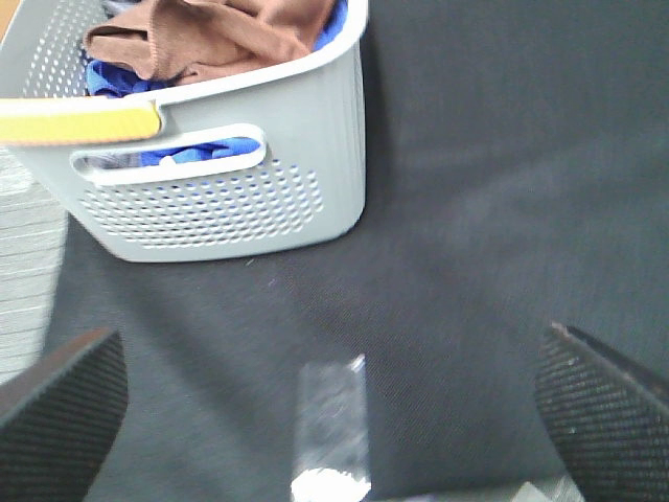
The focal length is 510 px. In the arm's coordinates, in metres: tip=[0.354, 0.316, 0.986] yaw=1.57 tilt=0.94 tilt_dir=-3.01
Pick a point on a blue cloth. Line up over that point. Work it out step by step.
Blue cloth: pixel (200, 152)
Where the gripper would land: (388, 485)
Gap right in the picture ≈ -0.135 m
Gap up in the picture ≈ 0.234 m
Picture right, in the arm's axes = (cos(yaw), sin(yaw)) = (cos(1.57), sin(1.57)) = (0.001, 1.000)
Picture up, in the arm's axes = (-sin(yaw), cos(yaw)) = (-1.000, 0.001)
Move = gap right × picture right + gap up × picture up = -0.135 × (0.001, 1.000) + 0.234 × (-1.000, 0.001) = (-0.234, -0.135) m
Goal = tip + move = (0.354, 0.316) + (-0.234, -0.135) = (0.120, 0.181) m
Length of the move = √((-0.234)² + (-0.135)²) = 0.270 m
Lined up before moving (within 0.02 m)? 0.270 ≥ 0.02, so no
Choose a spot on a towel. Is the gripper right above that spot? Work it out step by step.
Towel: pixel (210, 31)
Where the gripper would land: (388, 485)
Gap right in the picture ≈ -0.127 m
Gap up in the picture ≈ 0.333 m
Picture right, in the arm's axes = (cos(yaw), sin(yaw)) = (cos(1.57), sin(1.57)) = (0.001, 1.000)
Picture up, in the arm's axes = (-sin(yaw), cos(yaw)) = (-1.000, 0.001)
Move = gap right × picture right + gap up × picture up = -0.127 × (0.001, 1.000) + 0.333 × (-1.000, 0.001) = (-0.333, -0.127) m
Goal = tip + move = (0.354, 0.316) + (-0.333, -0.127) = (0.021, 0.189) m
Length of the move = √((-0.333)² + (-0.127)²) = 0.356 m
Lined up (within 0.02 m)? 0.356 ≥ 0.02, so no
